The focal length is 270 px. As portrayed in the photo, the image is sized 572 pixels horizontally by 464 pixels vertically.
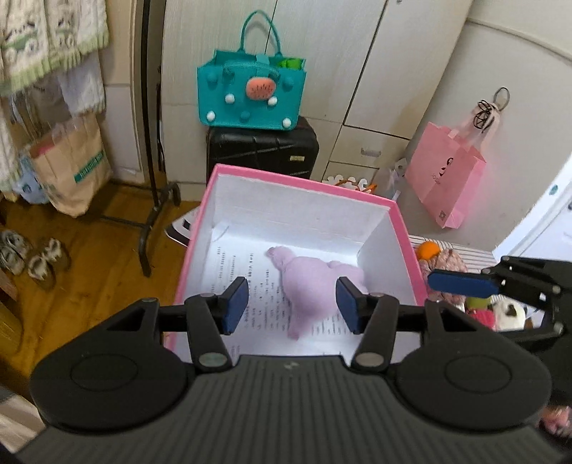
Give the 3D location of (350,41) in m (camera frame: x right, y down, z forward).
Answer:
(0.210, -0.613, 0.746)

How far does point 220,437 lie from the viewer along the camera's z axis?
0.117 feet

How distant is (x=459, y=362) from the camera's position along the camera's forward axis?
51 mm

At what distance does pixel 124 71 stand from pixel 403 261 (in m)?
1.136

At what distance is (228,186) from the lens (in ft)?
0.904

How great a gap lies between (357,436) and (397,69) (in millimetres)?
1074

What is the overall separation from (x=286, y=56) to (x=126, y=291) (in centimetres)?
104.0

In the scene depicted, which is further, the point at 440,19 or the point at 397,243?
the point at 440,19

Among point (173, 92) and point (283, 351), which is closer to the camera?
point (283, 351)

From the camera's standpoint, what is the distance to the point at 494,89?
0.608 metres

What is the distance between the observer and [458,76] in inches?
30.81

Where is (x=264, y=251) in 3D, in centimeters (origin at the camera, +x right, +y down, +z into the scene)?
(-3.1, 3.8, 33.4)

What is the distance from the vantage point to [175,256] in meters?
1.025

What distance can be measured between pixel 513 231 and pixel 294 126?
0.728 metres

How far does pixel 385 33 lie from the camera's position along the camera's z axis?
0.721m

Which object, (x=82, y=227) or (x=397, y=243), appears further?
(x=82, y=227)

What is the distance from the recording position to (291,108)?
29.01 inches

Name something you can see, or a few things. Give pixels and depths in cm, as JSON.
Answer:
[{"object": "blue-green bag", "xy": [250, 93], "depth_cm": 65.4}, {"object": "black suitcase", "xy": [260, 148], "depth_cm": 78.6}, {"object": "light purple soft toy", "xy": [315, 281], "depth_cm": 29.0}, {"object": "box", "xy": [404, 246], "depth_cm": 26.3}]
